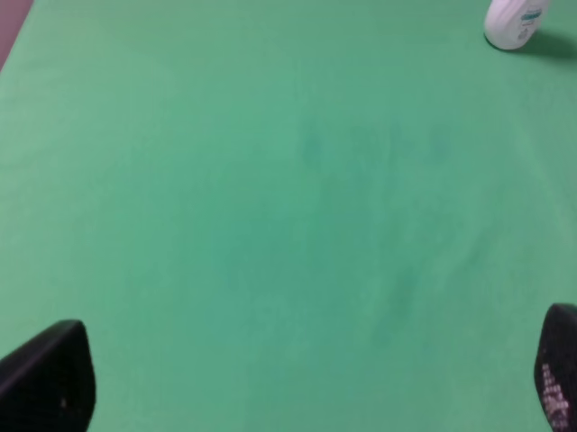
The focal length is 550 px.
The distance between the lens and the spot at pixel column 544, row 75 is 417 mm.
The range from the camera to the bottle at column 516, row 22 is 395 mm.
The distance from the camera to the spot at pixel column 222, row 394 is 261 mm.
